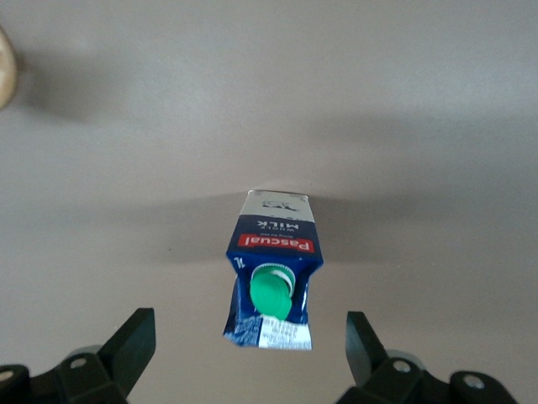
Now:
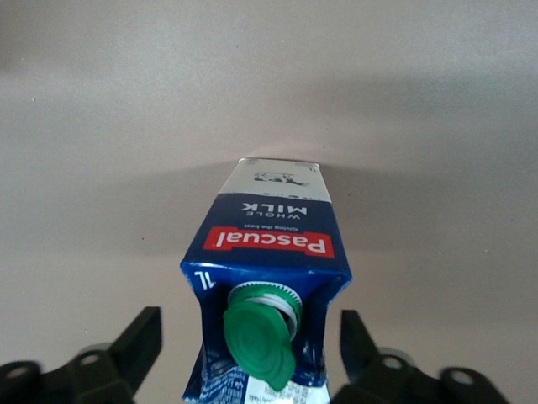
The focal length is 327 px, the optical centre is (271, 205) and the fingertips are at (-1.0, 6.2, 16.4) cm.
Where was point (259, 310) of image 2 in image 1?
[271, 278]
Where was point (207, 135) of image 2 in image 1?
[226, 172]
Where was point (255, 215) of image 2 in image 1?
[266, 228]
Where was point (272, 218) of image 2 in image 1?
[277, 230]
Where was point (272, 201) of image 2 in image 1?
[276, 220]
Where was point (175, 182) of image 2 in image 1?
[199, 206]
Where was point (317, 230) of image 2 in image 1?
[304, 237]
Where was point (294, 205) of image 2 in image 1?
[290, 223]
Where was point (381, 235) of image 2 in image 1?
[353, 250]
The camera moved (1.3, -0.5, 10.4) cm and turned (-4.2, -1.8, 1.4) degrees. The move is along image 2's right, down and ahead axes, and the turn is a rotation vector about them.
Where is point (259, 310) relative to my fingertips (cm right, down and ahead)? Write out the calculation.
In image 1: (271, 278)
Lens distortion: small
With the camera's turn undone = (271, 278) rotated by (4.2, 1.8, -1.4) degrees = (283, 253)
Parallax in y = 253 - 310 = -57 px
Pixels from centre = 253 - 205 = 48 px
Depth = (focal length × move down - pixels from centre × move ahead) / parallax = (327 × (-0.5) - 48 × 10.4) / (-57) = (-163.5 - 499.2) / (-57) = -662.7 / (-57) = 11.6 cm
Right of the camera = (x - centre x) × depth / focal length = (259 - 271) × 11.6 / 327 = -0.4 cm
Down from the camera = (y - centre y) × depth / focal length = (310 - 205) × 11.6 / 327 = 3.7 cm
From the fingertips = (right, down, depth) - fingertips = (-0.4, 3.7, 11.6) - (-1.0, 6.2, 16.4) = (0.6, -2.5, -4.8) cm
Between the fingers? no
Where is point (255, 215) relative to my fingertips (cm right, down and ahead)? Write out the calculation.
In image 1: (266, 228)
Lens distortion: small, but the parallax is too slight for a reliable depth
Depth ≈ 17.2 cm
Right of the camera = (x - centre x) × depth / focal length = (255 - 271) × 17.2 / 327 = -0.8 cm
Down from the camera = (y - centre y) × depth / focal length = (215 - 205) × 17.2 / 327 = 0.5 cm
From the fingertips = (right, down, depth) - fingertips = (-0.8, 0.5, 17.2) - (-1.0, 6.2, 16.4) = (0.2, -5.7, 0.8) cm
Between the fingers? no
